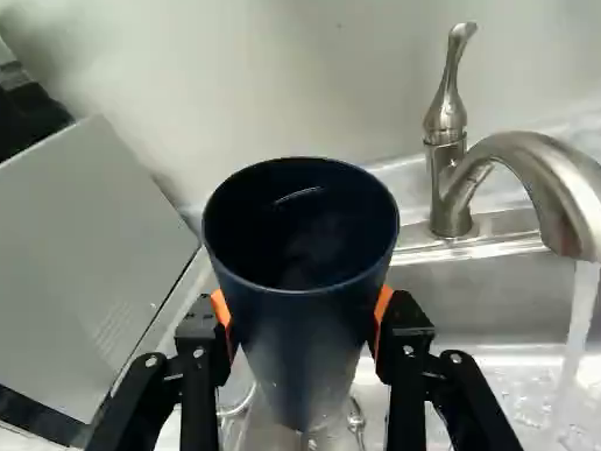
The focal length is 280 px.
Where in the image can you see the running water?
[578,337]

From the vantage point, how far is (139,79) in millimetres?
467

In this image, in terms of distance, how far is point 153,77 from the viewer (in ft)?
1.51

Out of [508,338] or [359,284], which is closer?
[359,284]

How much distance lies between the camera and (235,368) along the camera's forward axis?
374mm

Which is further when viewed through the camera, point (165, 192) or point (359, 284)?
point (165, 192)

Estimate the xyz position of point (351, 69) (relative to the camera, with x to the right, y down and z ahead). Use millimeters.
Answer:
(73, -224, 405)

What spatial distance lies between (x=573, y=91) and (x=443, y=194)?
0.24m

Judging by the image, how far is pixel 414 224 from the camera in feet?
1.50

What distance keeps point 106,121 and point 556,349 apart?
795 millimetres

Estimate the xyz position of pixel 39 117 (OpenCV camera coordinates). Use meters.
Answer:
(-0.369, -0.153, 0.389)

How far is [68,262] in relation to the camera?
0.36 metres

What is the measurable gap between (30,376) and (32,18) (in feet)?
1.73

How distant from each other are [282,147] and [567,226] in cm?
41.2

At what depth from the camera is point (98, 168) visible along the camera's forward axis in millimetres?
421

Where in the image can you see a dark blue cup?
(308, 340)

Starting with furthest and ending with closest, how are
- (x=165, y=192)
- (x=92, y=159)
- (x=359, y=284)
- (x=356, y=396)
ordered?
(x=165, y=192) > (x=356, y=396) > (x=92, y=159) > (x=359, y=284)

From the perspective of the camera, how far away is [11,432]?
41.7 centimetres

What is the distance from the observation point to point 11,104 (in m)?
0.36
